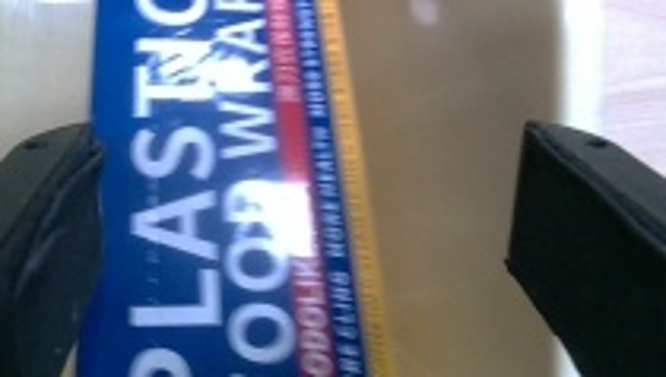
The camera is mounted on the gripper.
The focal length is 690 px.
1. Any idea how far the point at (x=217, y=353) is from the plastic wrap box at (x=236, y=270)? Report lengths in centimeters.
1.5 centimeters
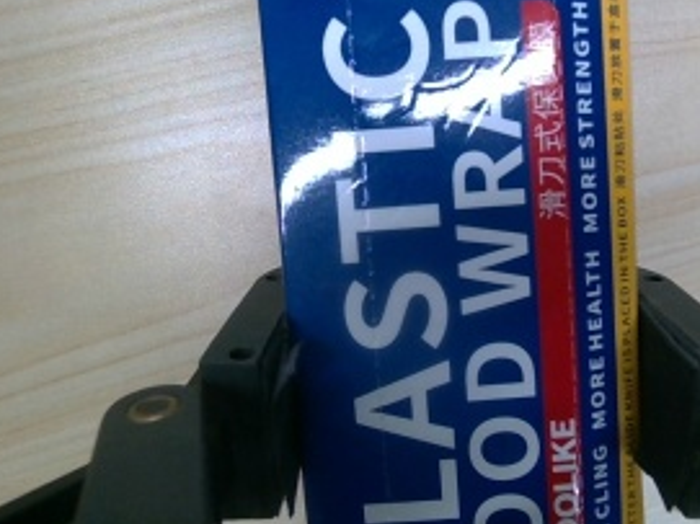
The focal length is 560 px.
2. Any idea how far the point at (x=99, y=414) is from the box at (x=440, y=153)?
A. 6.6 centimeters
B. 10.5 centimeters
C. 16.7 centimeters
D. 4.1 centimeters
B
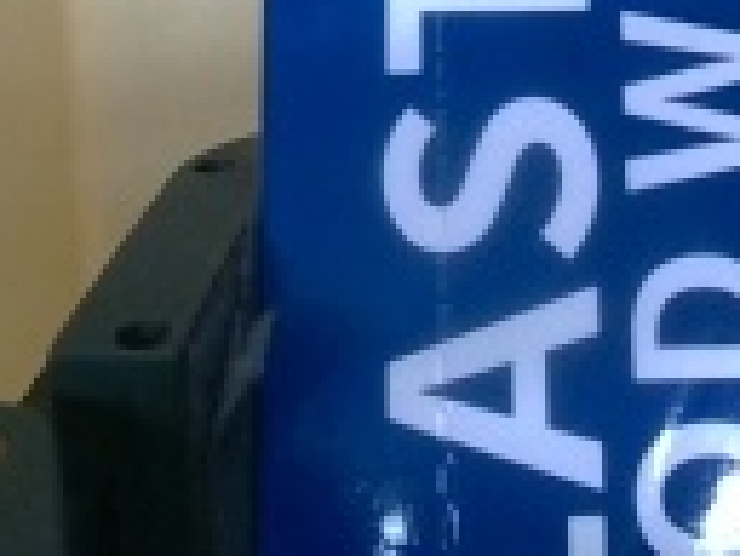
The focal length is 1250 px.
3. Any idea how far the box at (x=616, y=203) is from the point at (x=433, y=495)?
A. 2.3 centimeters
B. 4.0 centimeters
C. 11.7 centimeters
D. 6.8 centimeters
A
